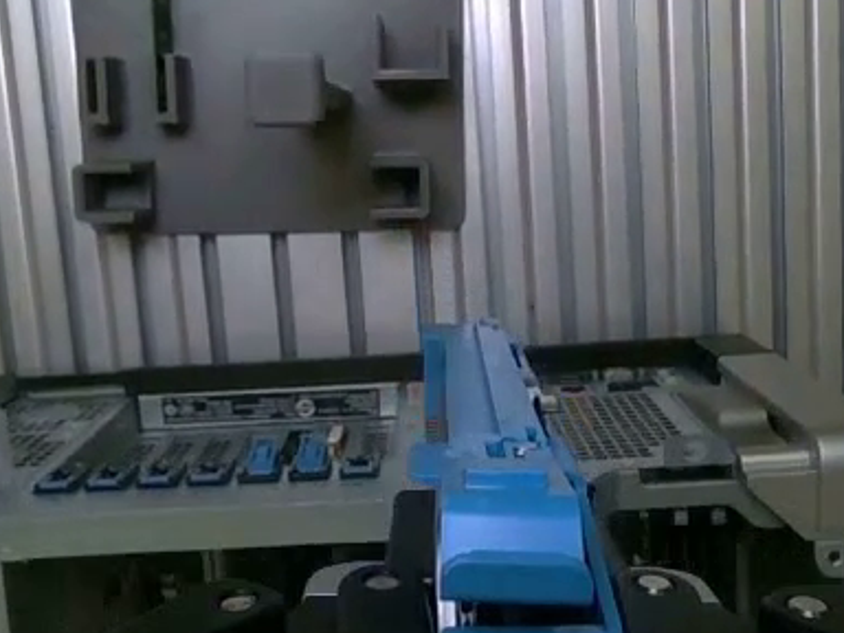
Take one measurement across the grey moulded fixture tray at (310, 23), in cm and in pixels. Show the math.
Real size: about 20.2 cm
Edges: (75, 28), (462, 21)
Size in the image = sqrt((462 - 75)^2 + (28 - 21)^2) = 387 px
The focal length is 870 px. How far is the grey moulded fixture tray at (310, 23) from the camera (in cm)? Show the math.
Distance from the camera = focal length * real size / size in the image = 870 * 20.2 / 387 = 45.4 cm
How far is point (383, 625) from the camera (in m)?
0.10
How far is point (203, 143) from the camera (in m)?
0.46
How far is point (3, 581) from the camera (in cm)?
32.8
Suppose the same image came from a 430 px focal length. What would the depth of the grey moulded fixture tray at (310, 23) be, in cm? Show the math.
Distance from the camera = focal length * real size / size in the image = 430 * 20.2 / 387 = 22.4 cm
